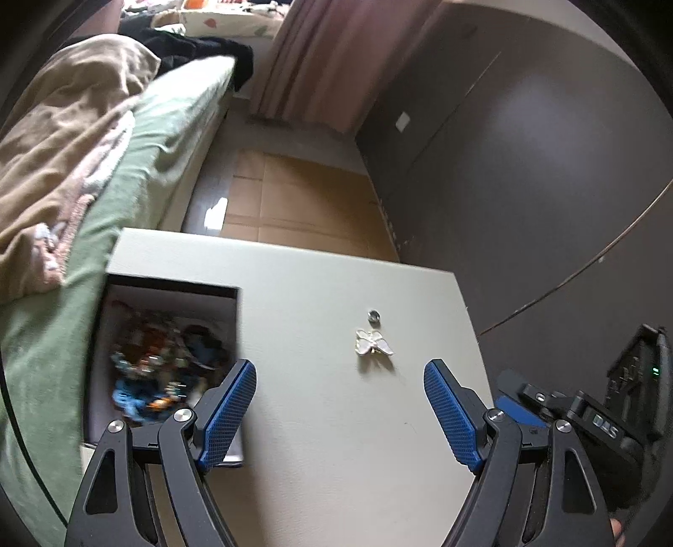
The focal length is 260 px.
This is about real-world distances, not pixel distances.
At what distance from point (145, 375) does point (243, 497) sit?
0.367 feet

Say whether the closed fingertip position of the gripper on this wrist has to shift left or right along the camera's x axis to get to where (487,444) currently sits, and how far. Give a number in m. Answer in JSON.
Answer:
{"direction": "right", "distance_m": 0.049}

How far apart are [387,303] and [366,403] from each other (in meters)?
0.115

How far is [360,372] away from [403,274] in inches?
5.68

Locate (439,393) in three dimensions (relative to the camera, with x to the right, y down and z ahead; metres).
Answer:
(0.041, 0.041, 0.094)

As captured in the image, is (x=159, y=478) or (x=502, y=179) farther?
(x=502, y=179)

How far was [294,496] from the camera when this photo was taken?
0.500ft

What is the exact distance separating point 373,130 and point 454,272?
0.999 meters

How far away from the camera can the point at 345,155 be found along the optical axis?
1298mm

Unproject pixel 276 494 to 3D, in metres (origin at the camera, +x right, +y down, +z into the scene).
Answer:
(-0.047, 0.153, 0.148)

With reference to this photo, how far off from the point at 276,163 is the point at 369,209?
0.473m

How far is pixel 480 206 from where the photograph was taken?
670 millimetres

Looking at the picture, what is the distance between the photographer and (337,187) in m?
1.113

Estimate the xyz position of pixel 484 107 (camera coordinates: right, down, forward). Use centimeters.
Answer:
(49.2, -62.3, 60.6)

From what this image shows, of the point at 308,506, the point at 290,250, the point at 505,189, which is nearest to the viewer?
the point at 308,506

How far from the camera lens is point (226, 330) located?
0.188m

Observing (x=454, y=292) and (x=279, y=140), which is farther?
(x=279, y=140)

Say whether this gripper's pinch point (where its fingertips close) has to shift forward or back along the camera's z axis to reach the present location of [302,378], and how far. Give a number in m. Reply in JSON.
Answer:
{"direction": "forward", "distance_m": 0.078}

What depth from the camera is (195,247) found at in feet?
0.732

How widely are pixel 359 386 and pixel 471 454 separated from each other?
0.548ft

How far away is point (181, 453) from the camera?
5.4cm

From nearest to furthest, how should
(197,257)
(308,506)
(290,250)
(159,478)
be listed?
(159,478) < (308,506) < (197,257) < (290,250)

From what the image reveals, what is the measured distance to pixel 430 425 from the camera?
0.229 m

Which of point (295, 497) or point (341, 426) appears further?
point (341, 426)

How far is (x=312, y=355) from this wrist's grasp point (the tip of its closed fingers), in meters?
0.097

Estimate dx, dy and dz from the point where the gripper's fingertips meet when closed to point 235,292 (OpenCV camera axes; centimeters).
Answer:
(-6.8, -3.5, 3.1)

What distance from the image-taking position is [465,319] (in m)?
0.329
